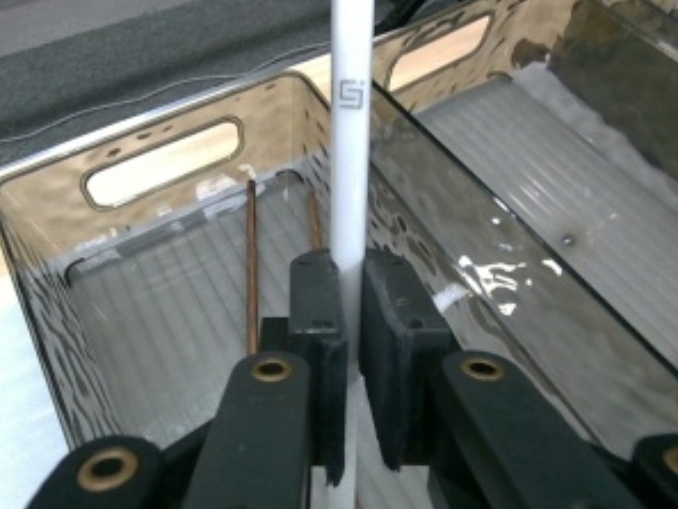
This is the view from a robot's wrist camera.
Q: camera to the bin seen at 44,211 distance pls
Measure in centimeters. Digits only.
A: 22.7
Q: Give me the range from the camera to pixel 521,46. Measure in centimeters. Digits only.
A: 35.1
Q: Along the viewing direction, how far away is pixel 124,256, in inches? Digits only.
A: 10.6
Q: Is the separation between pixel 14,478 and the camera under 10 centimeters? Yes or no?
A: No
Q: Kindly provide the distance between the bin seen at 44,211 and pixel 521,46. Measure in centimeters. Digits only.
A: 31.9
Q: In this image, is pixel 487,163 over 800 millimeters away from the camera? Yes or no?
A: No
